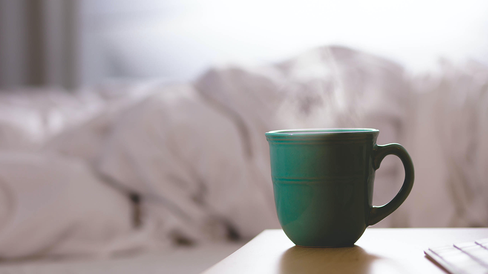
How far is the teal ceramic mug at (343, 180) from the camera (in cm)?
91.4
